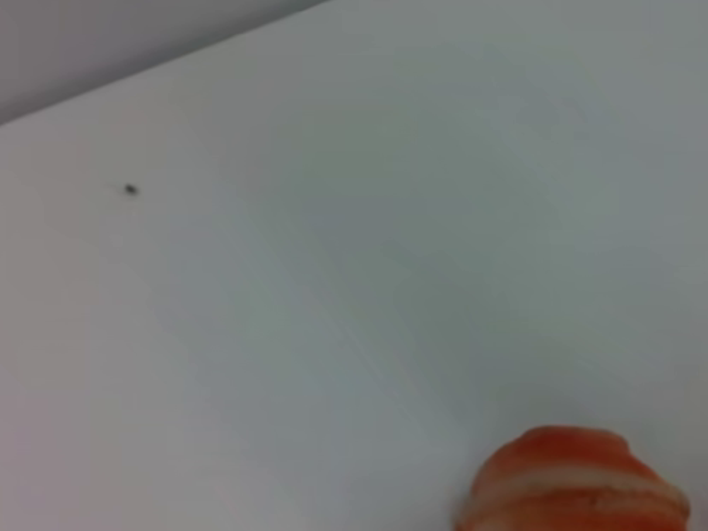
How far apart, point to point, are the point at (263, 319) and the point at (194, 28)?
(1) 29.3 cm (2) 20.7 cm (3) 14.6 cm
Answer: 3
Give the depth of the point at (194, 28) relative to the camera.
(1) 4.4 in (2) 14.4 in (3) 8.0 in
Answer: 2
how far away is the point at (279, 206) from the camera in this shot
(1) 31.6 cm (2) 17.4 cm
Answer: 1
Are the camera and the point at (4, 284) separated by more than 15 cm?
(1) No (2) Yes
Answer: 2
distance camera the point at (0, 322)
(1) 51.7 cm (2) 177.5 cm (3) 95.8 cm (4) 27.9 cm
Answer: 4
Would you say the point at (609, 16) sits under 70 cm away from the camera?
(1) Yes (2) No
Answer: 1
